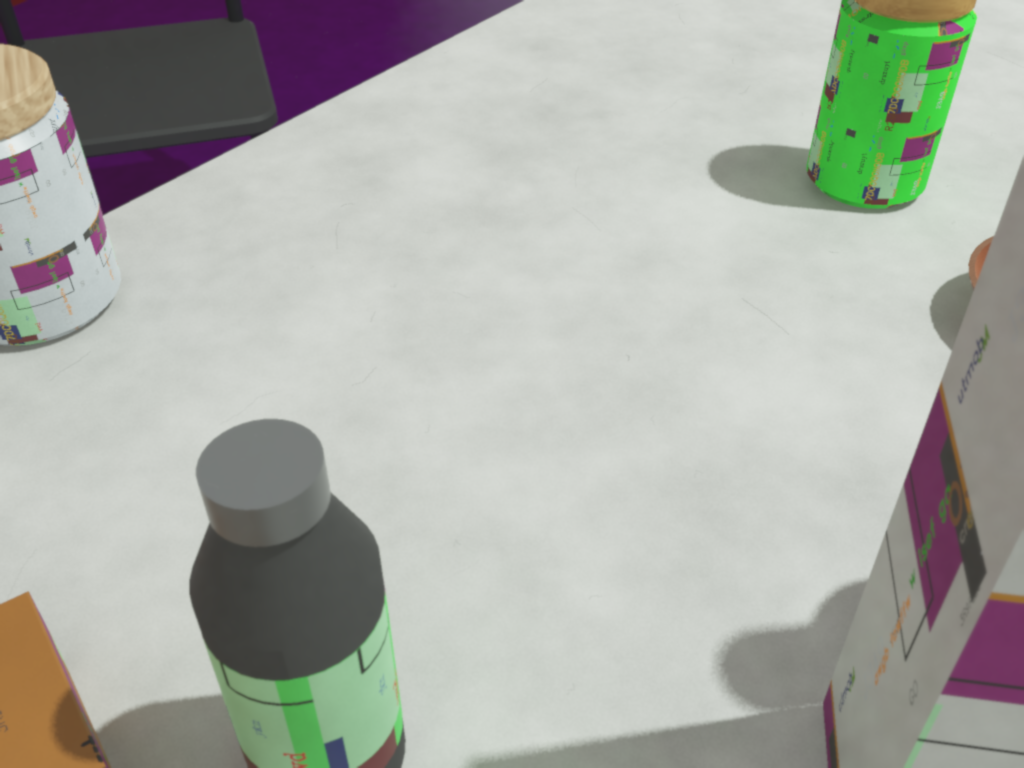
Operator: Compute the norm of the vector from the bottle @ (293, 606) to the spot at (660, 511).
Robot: Around 19.4 centimeters, point to point.
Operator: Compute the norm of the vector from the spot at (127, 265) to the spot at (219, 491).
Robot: Around 33.7 centimeters, point to point.
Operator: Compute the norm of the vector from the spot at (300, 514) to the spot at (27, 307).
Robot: Around 29.2 centimeters, point to point.
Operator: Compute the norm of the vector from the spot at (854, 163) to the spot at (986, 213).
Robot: Around 8.3 centimeters, point to point.
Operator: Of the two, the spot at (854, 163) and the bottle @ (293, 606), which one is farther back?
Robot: Farther: the spot at (854, 163)
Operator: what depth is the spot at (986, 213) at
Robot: That's 56.9 centimeters.
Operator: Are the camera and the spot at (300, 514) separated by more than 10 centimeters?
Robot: yes
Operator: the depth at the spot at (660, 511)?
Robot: Estimated at 40.7 centimeters.
